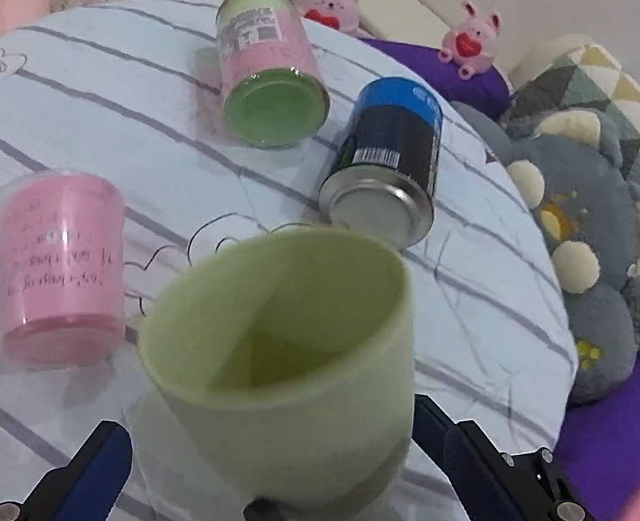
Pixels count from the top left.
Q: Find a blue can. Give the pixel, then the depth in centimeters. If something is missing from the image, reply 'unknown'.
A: (386, 162), 21.1 centimeters
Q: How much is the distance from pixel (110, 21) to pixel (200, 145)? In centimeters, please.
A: 19.8
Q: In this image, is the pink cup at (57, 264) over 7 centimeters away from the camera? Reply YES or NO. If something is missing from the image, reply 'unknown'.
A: YES
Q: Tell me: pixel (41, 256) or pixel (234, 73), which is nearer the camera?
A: pixel (41, 256)
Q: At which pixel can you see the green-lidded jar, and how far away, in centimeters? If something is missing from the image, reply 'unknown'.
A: (271, 73), 22.6 centimeters
